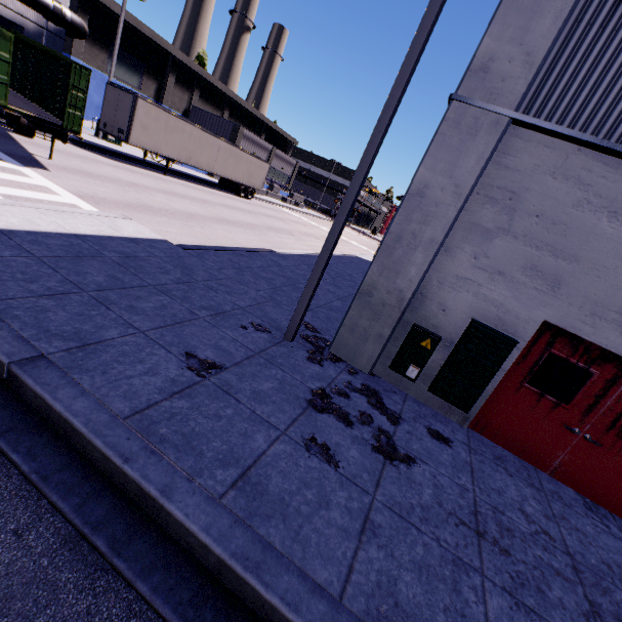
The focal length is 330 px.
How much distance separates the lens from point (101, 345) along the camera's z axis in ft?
13.4

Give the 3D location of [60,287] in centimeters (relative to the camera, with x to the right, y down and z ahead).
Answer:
(-373, -35, 489)

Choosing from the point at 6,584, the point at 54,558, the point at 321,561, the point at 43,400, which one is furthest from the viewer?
the point at 43,400

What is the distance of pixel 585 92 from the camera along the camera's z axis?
4.83 m

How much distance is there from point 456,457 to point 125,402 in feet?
15.6

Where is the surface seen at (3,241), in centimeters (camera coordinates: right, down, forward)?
(-508, -115, 542)

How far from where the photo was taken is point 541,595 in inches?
133

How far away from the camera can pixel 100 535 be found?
247 centimetres

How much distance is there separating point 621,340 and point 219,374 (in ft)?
20.0

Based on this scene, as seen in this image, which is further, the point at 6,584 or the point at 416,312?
the point at 416,312

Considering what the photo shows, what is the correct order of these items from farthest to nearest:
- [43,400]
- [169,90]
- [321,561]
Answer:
[169,90] → [43,400] → [321,561]

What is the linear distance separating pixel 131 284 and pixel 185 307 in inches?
41.4

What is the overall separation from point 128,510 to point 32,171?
1268cm

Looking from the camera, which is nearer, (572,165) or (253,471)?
(253,471)

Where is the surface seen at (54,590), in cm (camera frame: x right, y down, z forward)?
(-169, 185, 215)

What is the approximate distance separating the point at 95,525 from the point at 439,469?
4125 mm

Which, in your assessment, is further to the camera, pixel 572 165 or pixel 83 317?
pixel 572 165

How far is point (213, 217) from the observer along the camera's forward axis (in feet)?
54.2

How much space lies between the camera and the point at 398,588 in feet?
9.28

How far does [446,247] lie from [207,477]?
5.13m

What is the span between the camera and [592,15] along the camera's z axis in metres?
4.69

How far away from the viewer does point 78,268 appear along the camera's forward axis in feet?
18.4

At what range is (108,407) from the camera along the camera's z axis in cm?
330
